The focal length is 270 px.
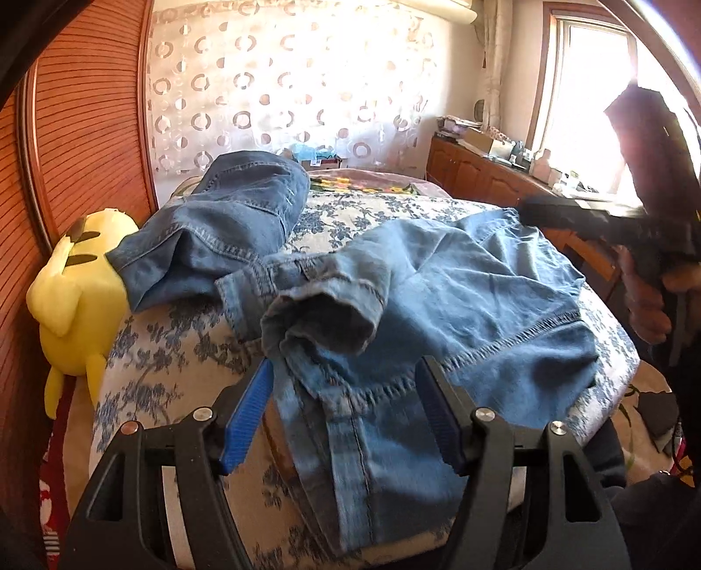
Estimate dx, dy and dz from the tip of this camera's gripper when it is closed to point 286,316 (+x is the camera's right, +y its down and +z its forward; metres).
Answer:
(-0.032, -0.022, 0.019)

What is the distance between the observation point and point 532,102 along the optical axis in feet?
3.921

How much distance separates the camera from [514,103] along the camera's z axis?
1.343m

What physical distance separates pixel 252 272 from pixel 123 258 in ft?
0.352

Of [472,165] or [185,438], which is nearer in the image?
[185,438]

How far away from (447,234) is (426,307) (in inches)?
5.07

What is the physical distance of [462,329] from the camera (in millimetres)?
182

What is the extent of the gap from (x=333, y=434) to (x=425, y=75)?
92.27 inches

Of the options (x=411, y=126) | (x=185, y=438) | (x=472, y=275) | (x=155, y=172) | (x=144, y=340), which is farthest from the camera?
(x=411, y=126)

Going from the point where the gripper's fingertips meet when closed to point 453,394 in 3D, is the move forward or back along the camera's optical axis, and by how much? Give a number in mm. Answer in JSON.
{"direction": "back", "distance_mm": 48}

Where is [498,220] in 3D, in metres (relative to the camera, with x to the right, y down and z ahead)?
(0.298, -0.142, 0.446)

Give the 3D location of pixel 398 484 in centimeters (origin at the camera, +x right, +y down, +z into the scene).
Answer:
(2.5, 8.8, 10.1)

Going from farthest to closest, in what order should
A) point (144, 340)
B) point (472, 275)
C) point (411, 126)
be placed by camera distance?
point (411, 126) > point (472, 275) > point (144, 340)

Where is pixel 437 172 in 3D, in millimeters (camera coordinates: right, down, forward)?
(753, -986, 1941)

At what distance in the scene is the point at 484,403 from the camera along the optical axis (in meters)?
0.130

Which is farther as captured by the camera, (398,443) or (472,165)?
(472,165)

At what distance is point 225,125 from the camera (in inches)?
58.59

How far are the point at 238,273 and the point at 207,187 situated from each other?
8.80 inches

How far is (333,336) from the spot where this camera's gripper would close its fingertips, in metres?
0.021

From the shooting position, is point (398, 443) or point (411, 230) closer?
point (398, 443)

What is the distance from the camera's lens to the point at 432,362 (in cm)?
10.2

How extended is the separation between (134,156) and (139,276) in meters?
1.004

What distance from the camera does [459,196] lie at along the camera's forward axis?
5.796 ft

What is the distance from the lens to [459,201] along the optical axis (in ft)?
1.622

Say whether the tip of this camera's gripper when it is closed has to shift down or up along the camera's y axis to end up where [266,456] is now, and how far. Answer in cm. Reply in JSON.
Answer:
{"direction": "down", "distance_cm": 6.1}

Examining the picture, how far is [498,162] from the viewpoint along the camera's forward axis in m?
1.410

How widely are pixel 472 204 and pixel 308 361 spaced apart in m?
0.512
